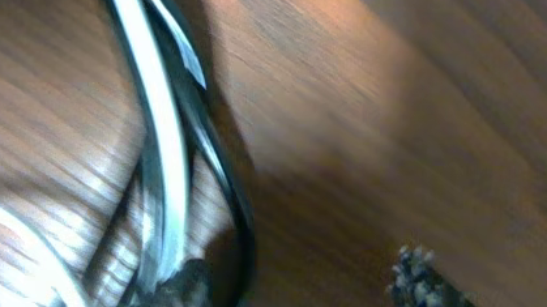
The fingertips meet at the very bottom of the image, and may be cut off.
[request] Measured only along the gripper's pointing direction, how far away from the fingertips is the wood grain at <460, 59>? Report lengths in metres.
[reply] ~0.027 m
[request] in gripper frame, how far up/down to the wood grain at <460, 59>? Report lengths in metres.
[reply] 0.049 m up
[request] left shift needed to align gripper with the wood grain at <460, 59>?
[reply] no
